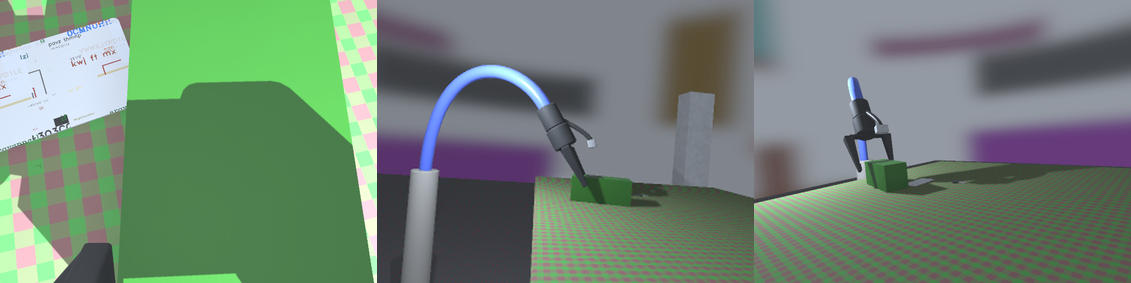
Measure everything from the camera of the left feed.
The card at pixel (46,86) appears at a camera distance of 16.0 centimeters.
Pixel (74,91) lies at roughly 16.0 centimeters from the camera.
Checking pixel (237,79) against pixel (114,151), the one with less depth is pixel (237,79).
The z-distance from the camera to the block at pixel (238,147) is 8.2 centimeters.
A straight line from the card at pixel (46,86) to the block at pixel (238,147) would be 12.0 centimeters long.
From the viewpoint of this photo, pixel (281,101) is 8.6 centimeters away.
From pixel (74,91) to pixel (237,79) it is 10.3 centimeters.
distance from pixel (281,101) to pixel (251,94) is roughly 0.9 centimeters
